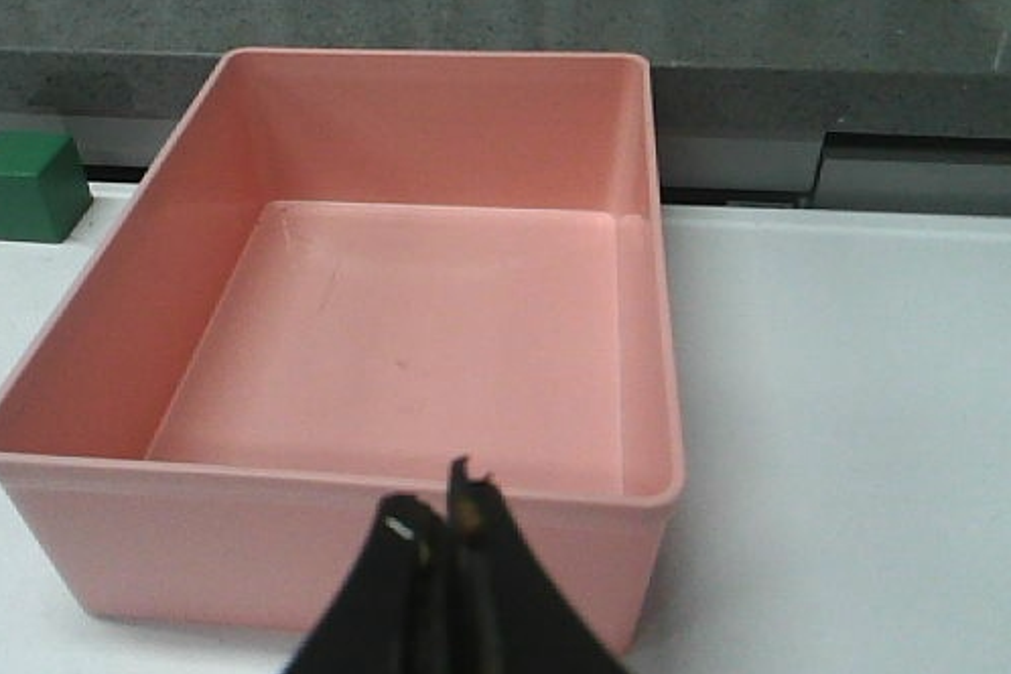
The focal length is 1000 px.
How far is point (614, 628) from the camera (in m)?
0.361
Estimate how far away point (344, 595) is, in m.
0.089
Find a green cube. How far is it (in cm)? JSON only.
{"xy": [27, 183], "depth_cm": 58.7}
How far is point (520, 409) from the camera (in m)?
0.482
